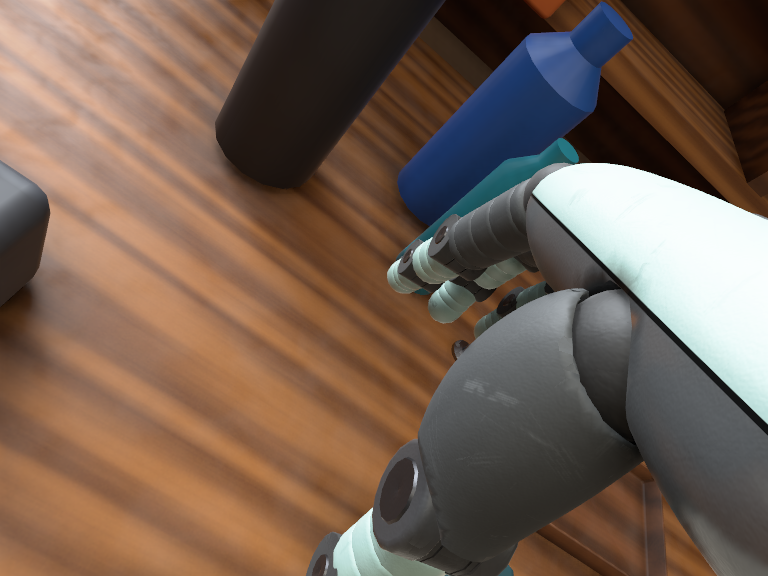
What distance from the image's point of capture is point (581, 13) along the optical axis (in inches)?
24.36

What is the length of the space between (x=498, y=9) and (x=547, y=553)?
769 mm

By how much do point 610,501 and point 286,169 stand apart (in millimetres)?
462

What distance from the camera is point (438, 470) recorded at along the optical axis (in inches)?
3.43

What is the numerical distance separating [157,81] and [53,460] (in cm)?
33.1

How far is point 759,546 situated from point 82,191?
430 millimetres

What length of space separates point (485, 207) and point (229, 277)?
12.34 inches

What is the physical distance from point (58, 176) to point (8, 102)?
67 millimetres

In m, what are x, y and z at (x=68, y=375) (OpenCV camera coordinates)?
(-0.192, 0.053, 0.323)

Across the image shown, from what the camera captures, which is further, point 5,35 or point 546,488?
point 5,35

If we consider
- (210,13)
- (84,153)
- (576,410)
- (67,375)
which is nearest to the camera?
(576,410)

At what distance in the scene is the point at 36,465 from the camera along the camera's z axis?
0.293m

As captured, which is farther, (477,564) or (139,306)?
(139,306)

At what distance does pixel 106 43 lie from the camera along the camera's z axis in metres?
0.459

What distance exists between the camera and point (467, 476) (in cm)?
8.3

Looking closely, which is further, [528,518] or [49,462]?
[49,462]

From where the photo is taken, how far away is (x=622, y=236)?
0.263ft

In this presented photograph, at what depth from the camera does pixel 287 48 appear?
376 mm

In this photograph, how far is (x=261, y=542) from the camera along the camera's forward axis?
340 millimetres

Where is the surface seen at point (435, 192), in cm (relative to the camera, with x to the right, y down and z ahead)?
(5.3, -9.9, 54.8)

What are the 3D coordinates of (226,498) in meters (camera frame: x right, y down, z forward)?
(-0.101, 0.136, 0.341)

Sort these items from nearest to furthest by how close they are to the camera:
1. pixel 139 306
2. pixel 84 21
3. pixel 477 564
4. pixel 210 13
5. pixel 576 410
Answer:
1. pixel 576 410
2. pixel 477 564
3. pixel 139 306
4. pixel 84 21
5. pixel 210 13

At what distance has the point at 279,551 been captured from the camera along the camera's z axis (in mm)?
344
